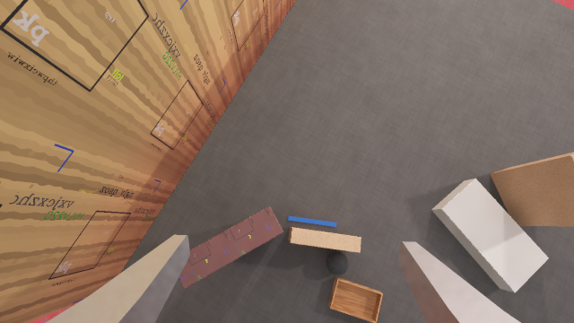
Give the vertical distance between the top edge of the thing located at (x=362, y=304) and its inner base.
18 mm.
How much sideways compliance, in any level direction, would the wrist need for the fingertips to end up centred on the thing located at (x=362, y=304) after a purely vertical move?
197 mm.
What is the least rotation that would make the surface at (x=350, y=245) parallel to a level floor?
0 deg.
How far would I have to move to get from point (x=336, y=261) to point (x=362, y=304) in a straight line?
108 mm.
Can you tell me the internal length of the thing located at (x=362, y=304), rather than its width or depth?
84 mm.
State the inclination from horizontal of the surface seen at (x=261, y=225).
0 deg.
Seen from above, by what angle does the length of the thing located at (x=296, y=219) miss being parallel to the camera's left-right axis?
8 deg.
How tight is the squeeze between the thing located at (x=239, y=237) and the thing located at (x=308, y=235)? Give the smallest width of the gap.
18 mm.
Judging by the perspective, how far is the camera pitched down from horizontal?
77 deg.
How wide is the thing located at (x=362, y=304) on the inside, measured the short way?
49 mm.
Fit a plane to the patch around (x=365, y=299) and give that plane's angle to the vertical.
90 deg.
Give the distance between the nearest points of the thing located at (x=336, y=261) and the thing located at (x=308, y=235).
7 mm.
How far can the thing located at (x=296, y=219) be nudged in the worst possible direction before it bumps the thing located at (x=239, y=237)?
20 mm.
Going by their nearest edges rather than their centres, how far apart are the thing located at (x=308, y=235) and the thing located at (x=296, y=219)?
12 mm.
